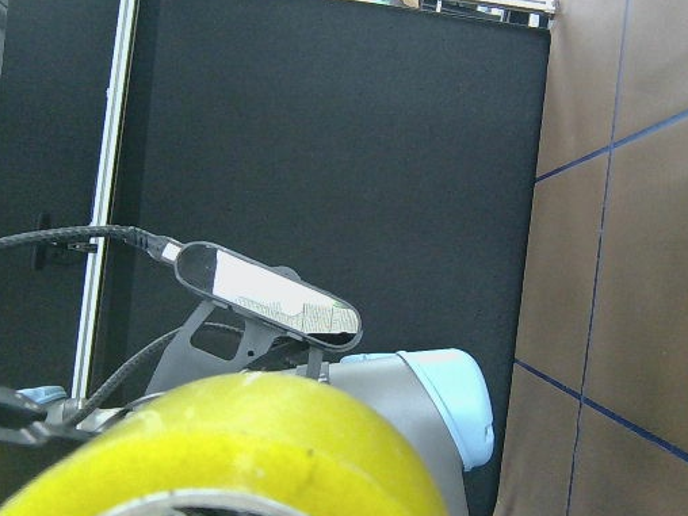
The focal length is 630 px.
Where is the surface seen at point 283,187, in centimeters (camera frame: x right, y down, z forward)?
(-13.1, -15.4, 138.5)

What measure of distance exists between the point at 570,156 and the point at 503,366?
48.2 cm

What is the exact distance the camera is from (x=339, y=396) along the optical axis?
162mm

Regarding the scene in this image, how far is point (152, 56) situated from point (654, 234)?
1.093 meters

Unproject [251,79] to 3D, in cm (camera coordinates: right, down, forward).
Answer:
(-20.2, -39.1, 138.6)

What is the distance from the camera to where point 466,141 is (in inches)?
53.92

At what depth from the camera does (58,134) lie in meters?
1.367

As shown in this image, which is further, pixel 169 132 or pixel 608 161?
pixel 169 132

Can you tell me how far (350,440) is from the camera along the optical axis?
0.133 metres

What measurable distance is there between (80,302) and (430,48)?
0.925 m

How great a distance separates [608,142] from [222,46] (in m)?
0.846

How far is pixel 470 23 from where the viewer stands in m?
1.371

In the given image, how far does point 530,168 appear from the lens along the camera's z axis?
1361 millimetres

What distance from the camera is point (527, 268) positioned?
4.385 feet

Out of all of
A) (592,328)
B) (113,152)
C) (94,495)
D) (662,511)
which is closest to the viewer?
(94,495)

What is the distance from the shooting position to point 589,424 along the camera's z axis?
0.916 metres

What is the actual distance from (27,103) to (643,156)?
1.217 meters

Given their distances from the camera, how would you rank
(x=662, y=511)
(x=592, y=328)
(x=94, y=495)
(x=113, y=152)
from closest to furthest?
(x=94, y=495)
(x=662, y=511)
(x=592, y=328)
(x=113, y=152)

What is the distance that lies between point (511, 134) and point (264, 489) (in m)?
1.342

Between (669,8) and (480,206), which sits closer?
(669,8)

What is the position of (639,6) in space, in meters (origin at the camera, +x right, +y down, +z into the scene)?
(0.441, -0.376, 0.914)

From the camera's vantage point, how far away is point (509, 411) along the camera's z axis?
4.379 ft

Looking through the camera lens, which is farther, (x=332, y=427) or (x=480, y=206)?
(x=480, y=206)
